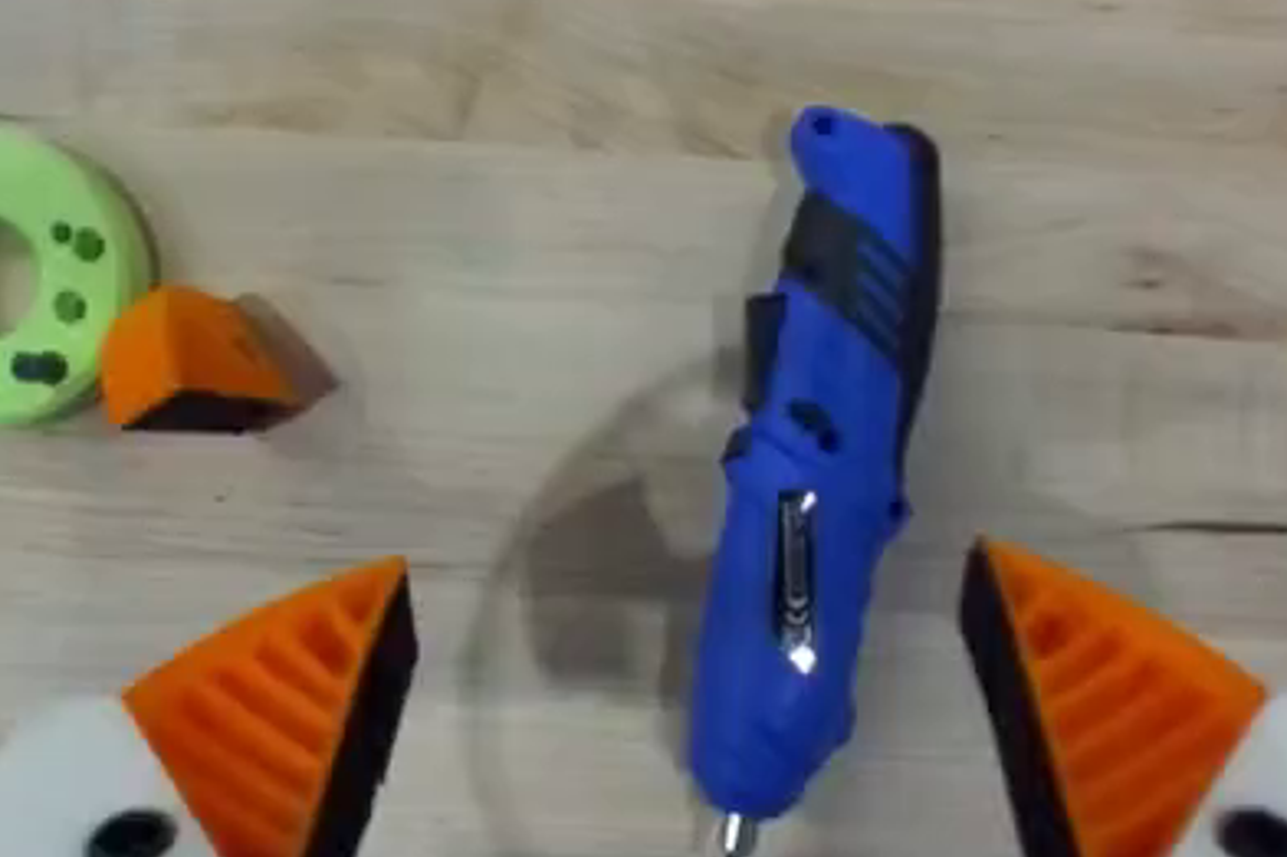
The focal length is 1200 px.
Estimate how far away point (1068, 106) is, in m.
0.37
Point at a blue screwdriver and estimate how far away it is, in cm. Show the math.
Position in the image: (809, 461)
Edges: (757, 826), (872, 123)
Apparent size = sqrt((872 - 757)^2 + (826 - 123)^2) = 712 px
True size: about 20.5 cm
Distance from the camera = focal length * true size / apparent size = 1200 * 20.5 / 712 = 34.6 cm
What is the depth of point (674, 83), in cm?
37.3
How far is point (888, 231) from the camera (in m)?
0.34
